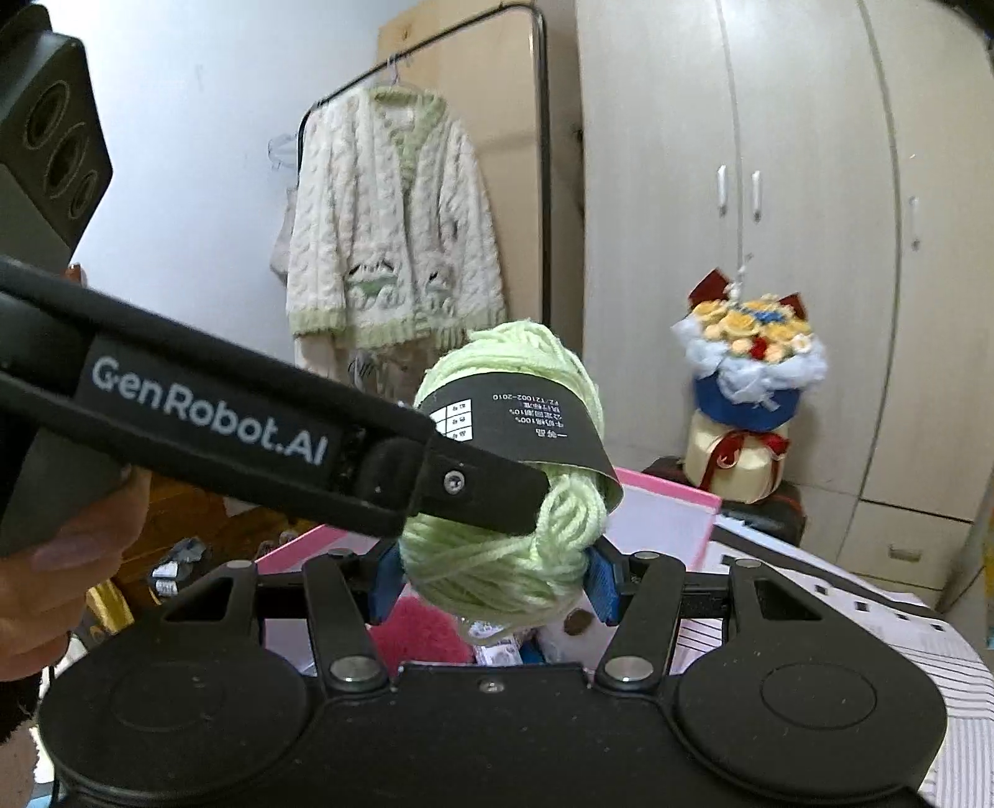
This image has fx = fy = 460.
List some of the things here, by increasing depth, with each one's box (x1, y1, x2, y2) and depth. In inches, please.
1. red plush toy: [369, 597, 474, 676]; 9.9 in
2. pink storage box: [258, 469, 721, 574]; 12.6 in
3. flower bouquet: [673, 266, 828, 502]; 23.8 in
4. cream gift box: [684, 410, 789, 503]; 28.2 in
5. white cable-knit cardigan: [287, 88, 506, 349]; 37.8 in

